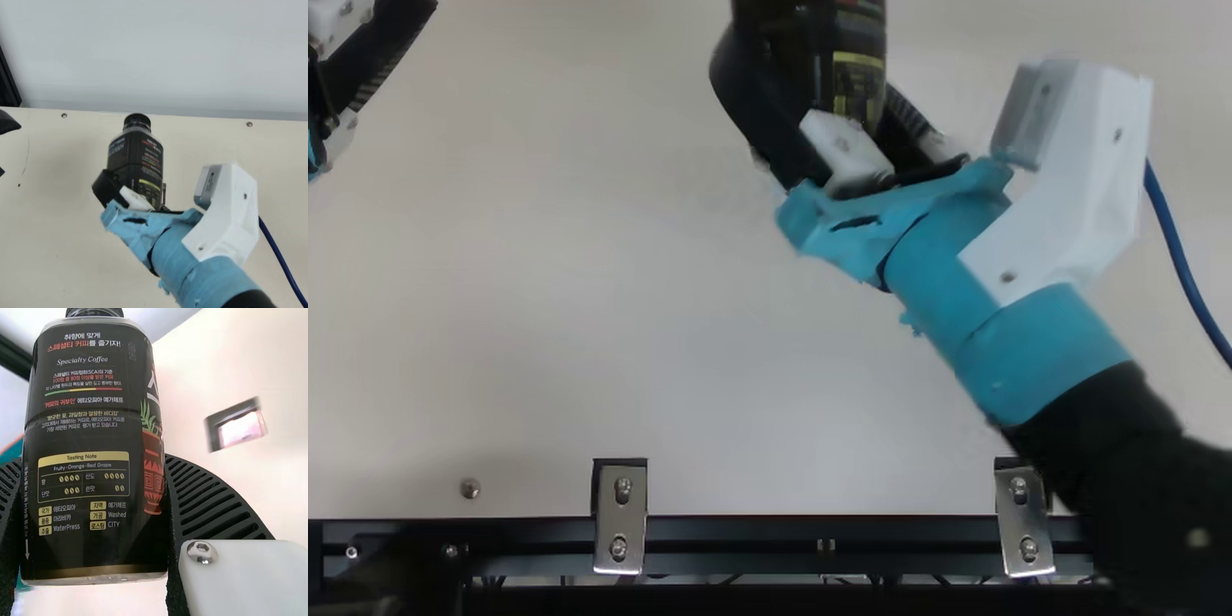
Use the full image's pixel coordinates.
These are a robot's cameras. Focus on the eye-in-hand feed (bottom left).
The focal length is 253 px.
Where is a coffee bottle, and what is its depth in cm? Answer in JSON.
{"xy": [94, 448], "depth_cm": 8.8}
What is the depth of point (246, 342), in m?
0.318
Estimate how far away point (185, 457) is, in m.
0.327
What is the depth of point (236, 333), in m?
0.333
